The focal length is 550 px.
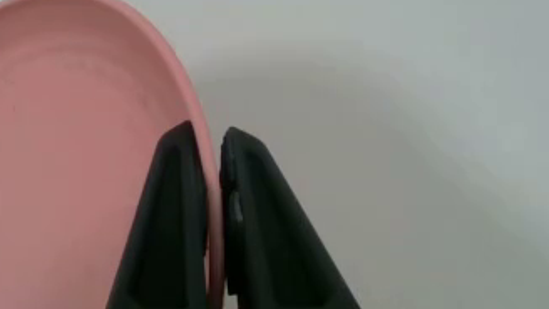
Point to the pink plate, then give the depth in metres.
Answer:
[10, 207], 0.162 metres

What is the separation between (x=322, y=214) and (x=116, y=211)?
0.227 ft

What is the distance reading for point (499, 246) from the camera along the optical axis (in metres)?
0.16

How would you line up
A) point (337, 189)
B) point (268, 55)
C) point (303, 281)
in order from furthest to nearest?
1. point (268, 55)
2. point (337, 189)
3. point (303, 281)

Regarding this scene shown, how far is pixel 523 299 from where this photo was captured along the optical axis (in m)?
0.15

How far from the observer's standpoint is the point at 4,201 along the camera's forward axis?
163mm

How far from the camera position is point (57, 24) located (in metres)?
0.16

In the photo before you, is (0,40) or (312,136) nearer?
(0,40)

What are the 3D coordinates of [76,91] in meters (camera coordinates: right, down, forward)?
(-0.059, -0.019, 0.156)

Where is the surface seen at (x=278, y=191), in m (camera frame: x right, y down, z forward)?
(0.000, 0.007, 0.098)

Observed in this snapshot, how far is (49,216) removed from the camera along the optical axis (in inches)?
6.10

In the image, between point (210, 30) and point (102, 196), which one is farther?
point (210, 30)

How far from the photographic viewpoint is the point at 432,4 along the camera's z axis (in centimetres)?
21.2

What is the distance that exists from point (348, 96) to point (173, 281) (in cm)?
13.2

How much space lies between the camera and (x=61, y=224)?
15.2 cm

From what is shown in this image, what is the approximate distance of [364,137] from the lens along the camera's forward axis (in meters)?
0.19

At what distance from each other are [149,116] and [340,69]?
0.09 metres
